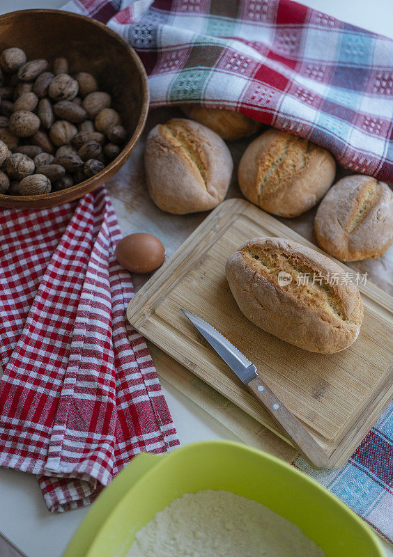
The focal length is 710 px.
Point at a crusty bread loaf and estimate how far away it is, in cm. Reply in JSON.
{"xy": [293, 297], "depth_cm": 71.1}
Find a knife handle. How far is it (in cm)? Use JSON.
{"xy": [289, 424], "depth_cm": 70.6}
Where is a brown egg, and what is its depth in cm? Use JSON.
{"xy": [140, 253], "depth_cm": 77.2}
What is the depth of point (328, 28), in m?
0.840
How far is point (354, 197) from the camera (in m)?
0.776
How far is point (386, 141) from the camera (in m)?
0.810
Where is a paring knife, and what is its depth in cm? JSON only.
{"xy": [261, 392], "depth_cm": 71.5}
